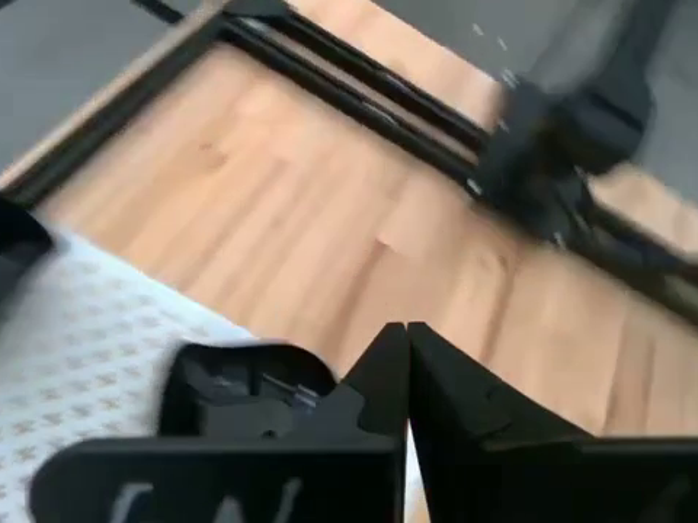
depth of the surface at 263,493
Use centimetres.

The surface at 263,493 sits 3.4 cm from the camera.

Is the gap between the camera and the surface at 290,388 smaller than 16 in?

yes

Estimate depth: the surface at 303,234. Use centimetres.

The surface at 303,234 sits 43.1 cm from the camera.

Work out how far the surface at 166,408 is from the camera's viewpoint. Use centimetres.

The estimated depth of the surface at 166,408 from the camera is 19.8 cm.

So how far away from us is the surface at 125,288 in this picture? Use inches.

The surface at 125,288 lies at roughly 9.3 in from the camera.

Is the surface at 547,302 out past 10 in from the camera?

yes

